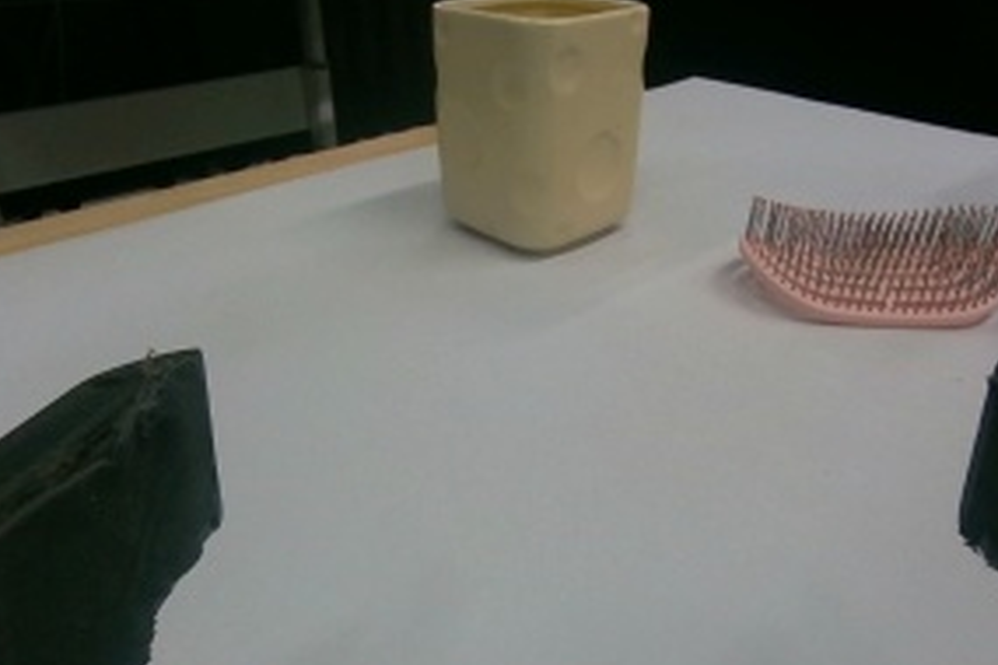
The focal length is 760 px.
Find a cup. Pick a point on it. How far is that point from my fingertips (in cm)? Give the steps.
Where the fingertips would meet: at (582, 404), depth ≈ 11.4 cm
Cup: at (541, 50), depth ≈ 32.0 cm
Forward = object depth − fingertip depth = 32.0 − 11.4 = 20.6 cm
Right of the fingertips ≈ 0.0 cm
Down from the fingertips ≈ -13.6 cm
Distance = √(forward² + right² + down²) = √(20.6² + 0.0² + (-13.6)²) = 24.7 cm
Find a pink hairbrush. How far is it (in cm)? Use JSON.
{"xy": [919, 267], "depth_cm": 33.2}
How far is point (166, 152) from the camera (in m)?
1.690
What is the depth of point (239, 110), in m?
1.756
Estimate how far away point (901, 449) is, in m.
0.252
